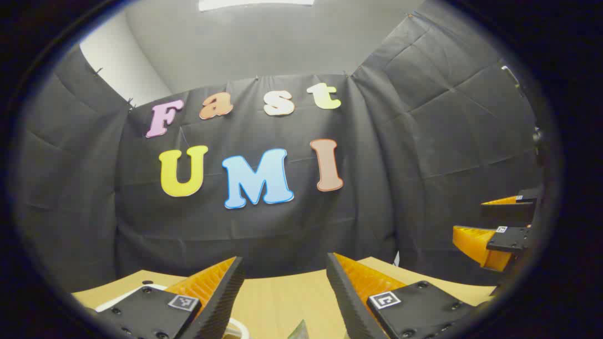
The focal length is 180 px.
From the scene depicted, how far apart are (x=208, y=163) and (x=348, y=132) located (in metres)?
1.021

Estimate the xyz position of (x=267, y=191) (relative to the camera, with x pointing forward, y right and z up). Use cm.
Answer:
(109.0, -21.1, -15.4)

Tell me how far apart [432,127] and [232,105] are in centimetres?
138.3

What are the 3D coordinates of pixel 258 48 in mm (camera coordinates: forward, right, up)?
(1794, -509, 1842)

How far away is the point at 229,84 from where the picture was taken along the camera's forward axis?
1.212 meters

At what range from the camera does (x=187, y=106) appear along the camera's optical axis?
113.2 centimetres

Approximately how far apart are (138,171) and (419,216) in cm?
195.9

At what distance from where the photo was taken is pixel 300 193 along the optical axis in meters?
1.117

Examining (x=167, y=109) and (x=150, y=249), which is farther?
(x=167, y=109)

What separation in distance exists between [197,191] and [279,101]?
923 millimetres

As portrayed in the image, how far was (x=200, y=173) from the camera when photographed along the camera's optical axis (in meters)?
1.035

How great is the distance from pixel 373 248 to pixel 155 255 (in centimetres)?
159.2

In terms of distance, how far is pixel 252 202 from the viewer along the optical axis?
1.063 metres

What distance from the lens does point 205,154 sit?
3.561ft

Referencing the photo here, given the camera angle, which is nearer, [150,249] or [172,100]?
[150,249]

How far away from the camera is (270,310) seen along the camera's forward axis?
355 mm

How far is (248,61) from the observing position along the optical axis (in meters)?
1.987

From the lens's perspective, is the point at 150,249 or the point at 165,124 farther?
the point at 165,124

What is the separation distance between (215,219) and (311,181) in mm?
678

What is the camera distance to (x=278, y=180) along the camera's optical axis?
110.5 cm

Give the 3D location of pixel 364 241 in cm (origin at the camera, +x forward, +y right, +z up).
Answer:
(110.3, 45.8, -56.7)
